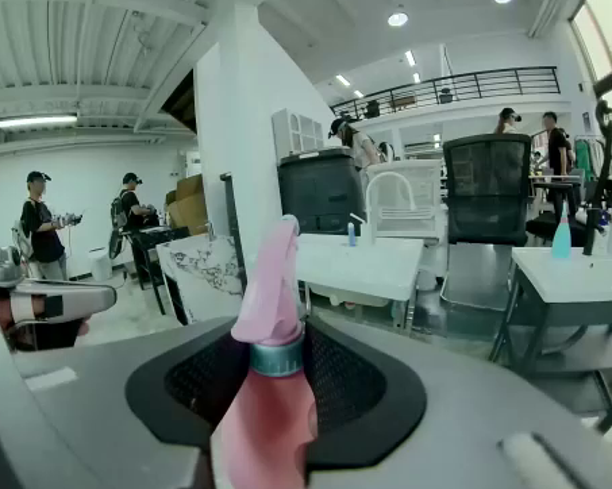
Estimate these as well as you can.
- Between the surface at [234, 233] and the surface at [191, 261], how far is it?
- Between the surface at [191, 261] and the surface at [234, 233], the distance is 0.74 m.
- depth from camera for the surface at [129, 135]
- In this image, the depth of the surface at [129, 135] is roughly 2.72 m.
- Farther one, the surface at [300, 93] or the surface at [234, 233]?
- Comparing how far the surface at [300, 93] and the surface at [234, 233] are from the camera, the farther is the surface at [300, 93].
